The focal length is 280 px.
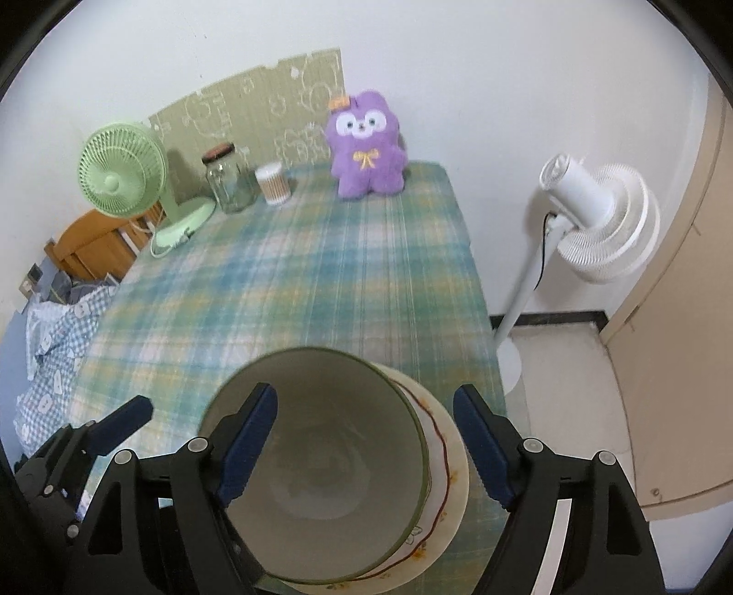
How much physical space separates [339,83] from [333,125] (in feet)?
0.36

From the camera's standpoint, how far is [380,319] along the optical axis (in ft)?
1.05

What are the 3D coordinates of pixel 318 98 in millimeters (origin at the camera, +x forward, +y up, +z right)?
(443, 436, -95)

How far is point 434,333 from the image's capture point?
29.9cm

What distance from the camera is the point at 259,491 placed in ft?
0.44

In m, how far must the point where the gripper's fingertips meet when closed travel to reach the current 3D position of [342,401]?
0.02

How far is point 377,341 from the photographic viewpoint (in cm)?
30.2

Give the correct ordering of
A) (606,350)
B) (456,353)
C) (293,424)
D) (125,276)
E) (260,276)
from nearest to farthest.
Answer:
(293,424)
(456,353)
(260,276)
(125,276)
(606,350)

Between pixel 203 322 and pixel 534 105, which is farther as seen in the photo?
pixel 534 105

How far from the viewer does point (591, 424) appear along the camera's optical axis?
77.8 centimetres

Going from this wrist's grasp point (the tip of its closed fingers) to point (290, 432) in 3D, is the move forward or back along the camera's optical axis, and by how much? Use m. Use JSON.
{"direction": "forward", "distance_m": 0.019}

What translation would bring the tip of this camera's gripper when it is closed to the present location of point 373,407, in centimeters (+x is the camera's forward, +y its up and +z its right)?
(0.4, -0.9, 0.3)

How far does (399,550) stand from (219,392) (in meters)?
0.16

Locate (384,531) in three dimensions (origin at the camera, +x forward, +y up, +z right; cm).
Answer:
(9.8, -9.7, 0.9)

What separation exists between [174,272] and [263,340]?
0.28 meters

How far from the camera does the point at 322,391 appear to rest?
0.479ft

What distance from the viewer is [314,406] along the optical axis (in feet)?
0.48

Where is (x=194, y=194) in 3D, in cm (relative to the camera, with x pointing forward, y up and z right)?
(61.8, 32.6, -46.6)

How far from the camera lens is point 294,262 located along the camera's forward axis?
0.40 m

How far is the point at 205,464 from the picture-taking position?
2.51 inches

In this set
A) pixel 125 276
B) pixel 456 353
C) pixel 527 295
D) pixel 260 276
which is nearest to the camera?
pixel 456 353

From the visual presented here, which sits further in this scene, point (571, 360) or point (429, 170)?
point (571, 360)

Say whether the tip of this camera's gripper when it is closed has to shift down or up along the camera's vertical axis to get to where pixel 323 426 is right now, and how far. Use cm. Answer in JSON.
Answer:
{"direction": "down", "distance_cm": 2.5}

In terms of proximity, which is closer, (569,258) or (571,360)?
(569,258)

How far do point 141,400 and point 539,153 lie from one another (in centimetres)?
78.8

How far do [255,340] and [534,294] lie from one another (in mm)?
965

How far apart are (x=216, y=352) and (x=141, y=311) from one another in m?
0.23
